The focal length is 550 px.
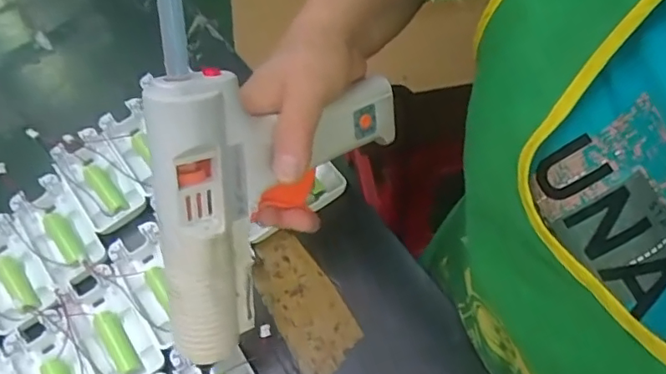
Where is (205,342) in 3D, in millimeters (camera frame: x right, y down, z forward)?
(-76, 92, 330)

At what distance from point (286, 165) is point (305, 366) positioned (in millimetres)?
161

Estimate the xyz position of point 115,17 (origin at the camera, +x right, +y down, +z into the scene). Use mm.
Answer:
(-227, -177, 589)

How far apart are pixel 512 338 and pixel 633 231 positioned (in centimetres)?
9.0

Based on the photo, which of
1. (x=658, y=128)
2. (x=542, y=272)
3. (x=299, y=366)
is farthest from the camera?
(x=299, y=366)

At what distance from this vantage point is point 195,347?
0.33m

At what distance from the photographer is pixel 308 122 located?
1.003 ft

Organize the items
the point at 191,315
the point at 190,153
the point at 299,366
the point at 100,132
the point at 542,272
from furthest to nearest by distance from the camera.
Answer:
the point at 100,132 → the point at 299,366 → the point at 191,315 → the point at 190,153 → the point at 542,272

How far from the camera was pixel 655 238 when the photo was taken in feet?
0.75

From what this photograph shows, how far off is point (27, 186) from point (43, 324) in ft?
0.41

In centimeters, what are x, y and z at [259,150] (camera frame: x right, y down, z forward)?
(-4.2, -2.1, 32.0)

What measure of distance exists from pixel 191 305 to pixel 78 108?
27.7 centimetres

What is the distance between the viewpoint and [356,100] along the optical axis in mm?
352

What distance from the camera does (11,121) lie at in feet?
1.68

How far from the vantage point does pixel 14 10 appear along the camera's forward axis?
0.60 meters

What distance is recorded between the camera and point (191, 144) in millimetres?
284

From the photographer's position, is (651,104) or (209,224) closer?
(651,104)

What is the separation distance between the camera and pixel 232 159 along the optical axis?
308 millimetres

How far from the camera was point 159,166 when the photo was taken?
0.927ft

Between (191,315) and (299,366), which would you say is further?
(299,366)

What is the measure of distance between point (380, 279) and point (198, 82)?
0.677 feet

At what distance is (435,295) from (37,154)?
1.141 feet
